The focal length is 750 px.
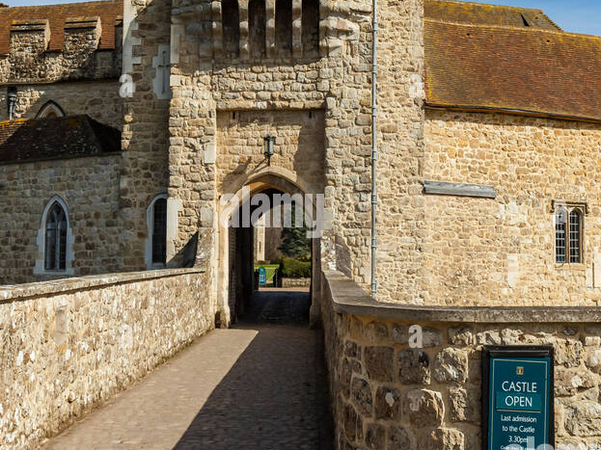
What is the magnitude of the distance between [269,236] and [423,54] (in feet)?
127

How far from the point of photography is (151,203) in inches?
774

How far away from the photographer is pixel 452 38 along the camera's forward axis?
24.4m

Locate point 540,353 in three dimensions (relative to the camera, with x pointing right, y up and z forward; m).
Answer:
(1.59, -0.86, 5.03)

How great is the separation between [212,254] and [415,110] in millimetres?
6190

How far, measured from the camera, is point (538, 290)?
70.2ft

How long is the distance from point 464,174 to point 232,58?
22.6 ft

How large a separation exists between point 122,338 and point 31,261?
12.0 metres

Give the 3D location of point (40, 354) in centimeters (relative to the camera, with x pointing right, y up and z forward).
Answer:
(-267, -133, 756)

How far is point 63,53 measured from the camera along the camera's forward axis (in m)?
28.6

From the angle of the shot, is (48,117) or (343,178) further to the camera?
(48,117)

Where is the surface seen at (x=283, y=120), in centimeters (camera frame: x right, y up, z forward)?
(-45, 261, 1900)

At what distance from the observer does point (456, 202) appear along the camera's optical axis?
2017cm

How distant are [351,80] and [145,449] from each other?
1306 cm

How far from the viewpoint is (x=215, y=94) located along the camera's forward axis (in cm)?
1898

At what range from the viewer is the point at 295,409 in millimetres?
9513

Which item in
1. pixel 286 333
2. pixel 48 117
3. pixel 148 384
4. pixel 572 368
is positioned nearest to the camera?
pixel 572 368

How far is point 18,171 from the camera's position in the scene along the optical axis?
21492mm

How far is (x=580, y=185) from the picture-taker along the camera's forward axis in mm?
22132

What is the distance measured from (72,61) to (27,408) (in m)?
23.4

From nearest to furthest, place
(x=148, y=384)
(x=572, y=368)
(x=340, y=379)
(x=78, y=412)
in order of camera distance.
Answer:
(x=572, y=368) → (x=340, y=379) → (x=78, y=412) → (x=148, y=384)

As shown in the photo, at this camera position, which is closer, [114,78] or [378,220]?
[378,220]

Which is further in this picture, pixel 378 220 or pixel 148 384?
pixel 378 220
